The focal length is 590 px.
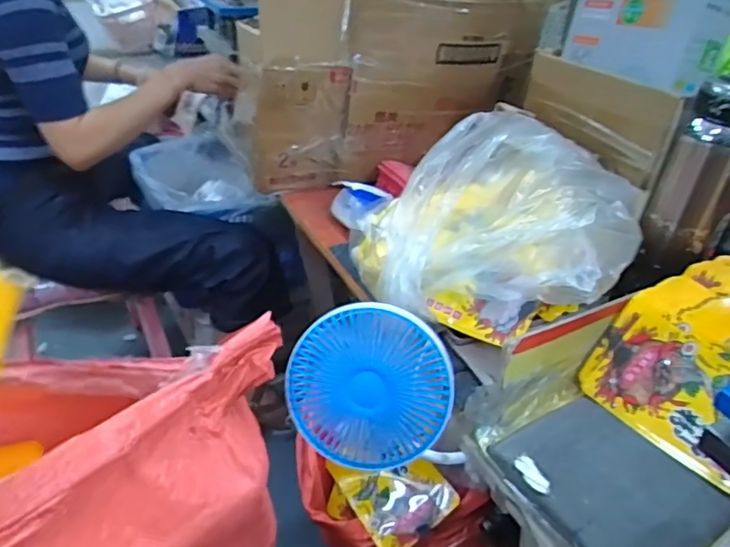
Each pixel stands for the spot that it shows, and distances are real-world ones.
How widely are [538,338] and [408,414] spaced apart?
152 mm

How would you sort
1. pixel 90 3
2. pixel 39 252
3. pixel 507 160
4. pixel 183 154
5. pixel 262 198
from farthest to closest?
pixel 90 3, pixel 183 154, pixel 262 198, pixel 39 252, pixel 507 160

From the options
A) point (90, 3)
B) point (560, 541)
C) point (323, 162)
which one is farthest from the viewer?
point (90, 3)

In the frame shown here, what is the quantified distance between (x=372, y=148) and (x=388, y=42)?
17.8 centimetres

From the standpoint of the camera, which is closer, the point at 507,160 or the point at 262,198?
the point at 507,160

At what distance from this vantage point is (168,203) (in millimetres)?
1234

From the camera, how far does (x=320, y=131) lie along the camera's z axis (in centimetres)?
95.8

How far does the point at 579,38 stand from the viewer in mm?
817

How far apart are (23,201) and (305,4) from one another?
65.0cm

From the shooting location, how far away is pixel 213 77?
1.05 meters

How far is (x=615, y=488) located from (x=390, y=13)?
2.300ft

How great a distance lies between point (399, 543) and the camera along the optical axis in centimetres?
72.0

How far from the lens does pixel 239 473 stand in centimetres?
50.5

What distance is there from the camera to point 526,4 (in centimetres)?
90.2

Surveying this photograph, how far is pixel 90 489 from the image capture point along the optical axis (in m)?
0.42

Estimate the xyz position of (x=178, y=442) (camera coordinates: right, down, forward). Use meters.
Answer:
(-0.153, 0.139, 0.481)

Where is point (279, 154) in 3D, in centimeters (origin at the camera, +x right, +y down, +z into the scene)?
(-14.1, -19.6, 96.8)

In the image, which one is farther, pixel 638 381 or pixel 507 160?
pixel 507 160

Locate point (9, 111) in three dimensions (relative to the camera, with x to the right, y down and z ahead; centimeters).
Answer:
(-62.7, -28.5, 103.4)

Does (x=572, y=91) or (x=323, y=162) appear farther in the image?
(x=323, y=162)

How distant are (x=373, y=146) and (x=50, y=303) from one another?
0.72 meters

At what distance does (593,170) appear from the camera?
0.69 m

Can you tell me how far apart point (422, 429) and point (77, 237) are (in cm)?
82.4
